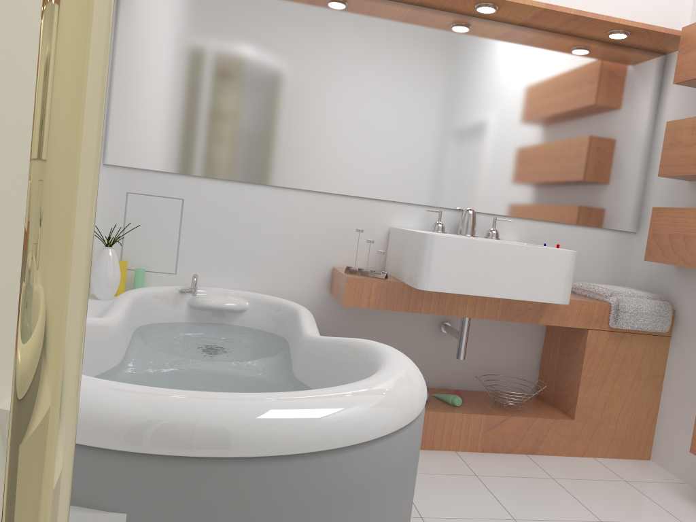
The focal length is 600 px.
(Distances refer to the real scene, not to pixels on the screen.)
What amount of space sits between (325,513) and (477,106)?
2252 mm

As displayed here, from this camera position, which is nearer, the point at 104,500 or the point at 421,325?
the point at 104,500

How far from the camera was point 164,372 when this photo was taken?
1779mm

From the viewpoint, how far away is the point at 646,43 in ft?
9.32

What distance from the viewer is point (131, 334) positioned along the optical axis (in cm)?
211

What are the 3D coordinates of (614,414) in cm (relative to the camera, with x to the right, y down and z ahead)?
(120, 70, 273)

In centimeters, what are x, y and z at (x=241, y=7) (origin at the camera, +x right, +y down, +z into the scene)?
(-46, -109, 259)

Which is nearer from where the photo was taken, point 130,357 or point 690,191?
point 130,357

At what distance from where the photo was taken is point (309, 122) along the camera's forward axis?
2690 millimetres

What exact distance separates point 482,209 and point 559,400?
967 mm

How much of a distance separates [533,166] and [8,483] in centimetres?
295

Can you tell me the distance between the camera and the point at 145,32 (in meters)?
2.53

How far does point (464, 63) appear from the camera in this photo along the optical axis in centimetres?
279

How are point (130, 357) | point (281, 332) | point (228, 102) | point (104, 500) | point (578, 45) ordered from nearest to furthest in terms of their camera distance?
point (104, 500) < point (130, 357) < point (281, 332) < point (228, 102) < point (578, 45)

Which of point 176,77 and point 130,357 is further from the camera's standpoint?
point 176,77

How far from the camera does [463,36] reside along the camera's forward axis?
2779 millimetres

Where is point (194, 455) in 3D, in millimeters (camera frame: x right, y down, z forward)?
(-228, 288, 893)

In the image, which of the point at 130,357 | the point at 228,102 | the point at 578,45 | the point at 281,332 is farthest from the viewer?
the point at 578,45

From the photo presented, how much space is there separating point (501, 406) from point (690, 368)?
2.69 feet

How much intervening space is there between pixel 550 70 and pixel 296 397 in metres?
2.43

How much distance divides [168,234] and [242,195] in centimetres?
37

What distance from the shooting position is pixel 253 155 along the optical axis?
2660 millimetres

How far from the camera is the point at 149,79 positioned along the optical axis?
8.36 feet
